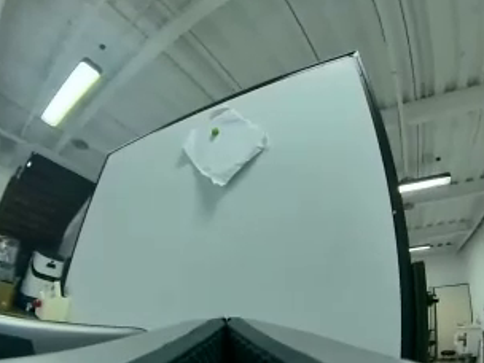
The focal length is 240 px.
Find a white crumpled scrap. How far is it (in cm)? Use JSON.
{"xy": [222, 147], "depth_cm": 63.6}
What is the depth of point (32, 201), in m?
3.581
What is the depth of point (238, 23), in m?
1.440
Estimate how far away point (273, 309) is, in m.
0.391
